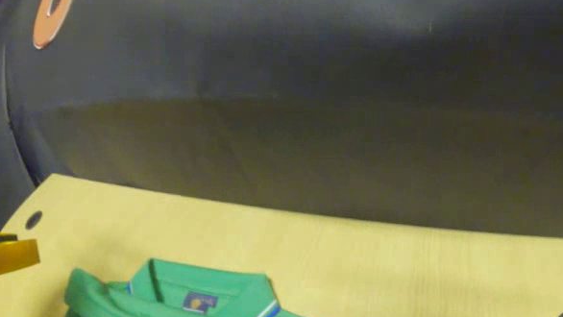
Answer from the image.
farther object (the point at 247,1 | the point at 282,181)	The point at 282,181
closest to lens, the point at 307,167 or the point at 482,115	The point at 482,115
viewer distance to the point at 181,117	33.0 cm
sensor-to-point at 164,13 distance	26.2 cm
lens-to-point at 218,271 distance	29.5 cm
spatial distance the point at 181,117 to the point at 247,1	15.9 cm
